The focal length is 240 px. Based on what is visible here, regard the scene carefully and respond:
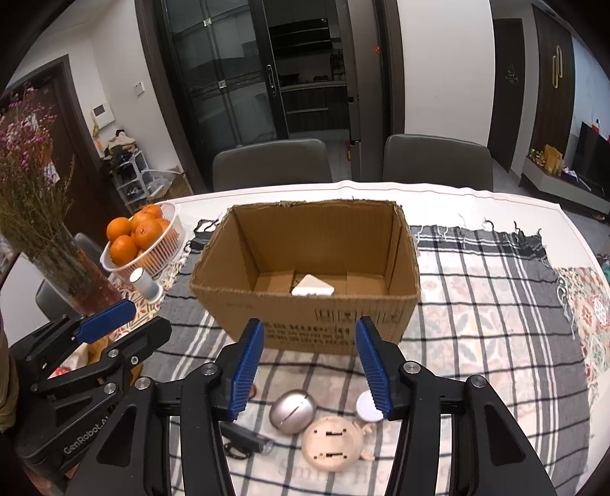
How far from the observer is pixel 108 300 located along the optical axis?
1.271 feet

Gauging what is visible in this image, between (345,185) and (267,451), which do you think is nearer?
(267,451)

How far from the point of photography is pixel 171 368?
0.315 meters

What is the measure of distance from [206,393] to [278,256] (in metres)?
0.318

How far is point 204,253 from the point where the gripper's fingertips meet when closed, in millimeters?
184

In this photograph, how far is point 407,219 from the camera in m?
0.476

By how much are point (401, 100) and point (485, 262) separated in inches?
44.09

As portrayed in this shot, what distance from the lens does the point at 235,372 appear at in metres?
0.081

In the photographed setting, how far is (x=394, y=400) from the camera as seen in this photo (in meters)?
0.068

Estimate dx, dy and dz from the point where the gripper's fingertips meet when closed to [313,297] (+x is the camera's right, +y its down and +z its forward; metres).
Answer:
(0.003, -0.007, 0.067)

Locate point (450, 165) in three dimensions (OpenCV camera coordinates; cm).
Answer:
(42.0, -28.8, 56.1)

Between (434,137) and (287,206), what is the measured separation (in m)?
0.568

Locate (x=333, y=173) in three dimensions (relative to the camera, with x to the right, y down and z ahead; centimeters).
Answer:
(23.7, -85.7, 212.9)

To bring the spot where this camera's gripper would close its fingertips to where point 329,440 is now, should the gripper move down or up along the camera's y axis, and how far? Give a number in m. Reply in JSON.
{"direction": "down", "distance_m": 0.160}

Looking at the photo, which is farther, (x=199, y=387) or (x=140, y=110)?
(x=140, y=110)

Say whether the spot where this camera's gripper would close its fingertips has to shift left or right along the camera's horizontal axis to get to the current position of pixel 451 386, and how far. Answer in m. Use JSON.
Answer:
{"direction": "right", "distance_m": 0.054}

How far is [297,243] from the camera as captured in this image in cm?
35.3

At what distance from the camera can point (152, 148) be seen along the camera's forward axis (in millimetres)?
1368

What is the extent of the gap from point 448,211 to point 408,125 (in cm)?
95.6

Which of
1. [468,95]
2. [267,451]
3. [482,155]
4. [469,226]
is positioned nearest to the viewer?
[267,451]

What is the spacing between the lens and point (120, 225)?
475 millimetres

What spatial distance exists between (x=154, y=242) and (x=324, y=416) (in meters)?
0.463

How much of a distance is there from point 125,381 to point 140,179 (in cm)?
188.2

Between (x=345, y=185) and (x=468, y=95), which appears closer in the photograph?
(x=345, y=185)

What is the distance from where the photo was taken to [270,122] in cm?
133.8

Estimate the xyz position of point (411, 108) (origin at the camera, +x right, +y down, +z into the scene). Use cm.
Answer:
(58.4, -87.3, 102.4)

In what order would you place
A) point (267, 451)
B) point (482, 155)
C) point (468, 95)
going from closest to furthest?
point (267, 451) → point (482, 155) → point (468, 95)
